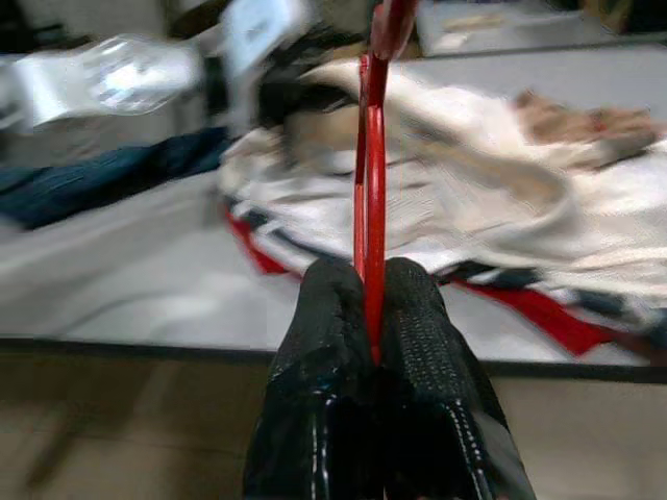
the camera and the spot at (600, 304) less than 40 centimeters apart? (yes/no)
yes
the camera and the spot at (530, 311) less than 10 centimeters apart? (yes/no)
no
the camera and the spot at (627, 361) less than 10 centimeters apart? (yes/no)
no
